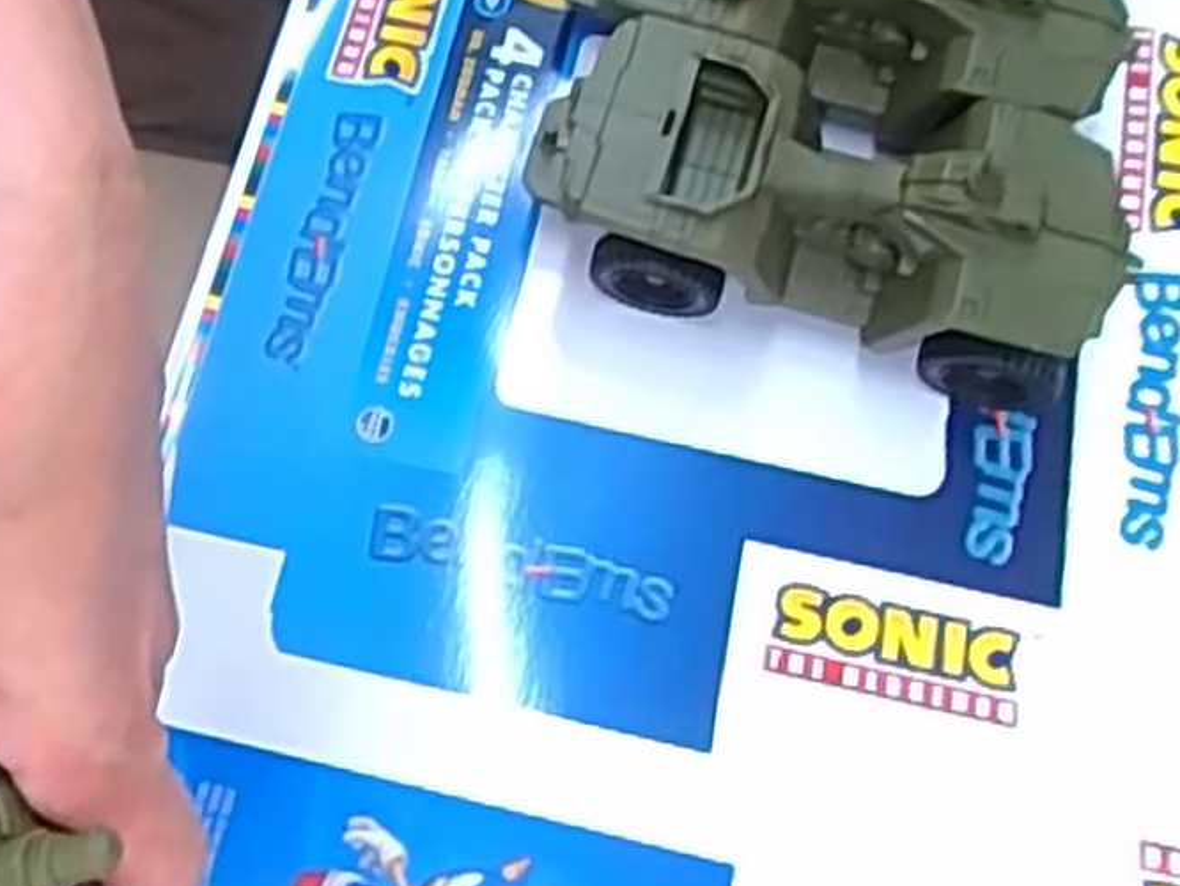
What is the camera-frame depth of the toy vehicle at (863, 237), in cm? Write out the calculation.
Edge pixels: (571, 84), (1105, 314)
Actual size parallel to the image plane ≈ 19.3 cm
Size in pixels = √((1105 − 571)² + (314 − 84)²) = 581 px
Focal length ≈ 1410 px
Depth = focal length × actual size / size in pixels = 1410 × 19.3 / 581 = 46.8 cm
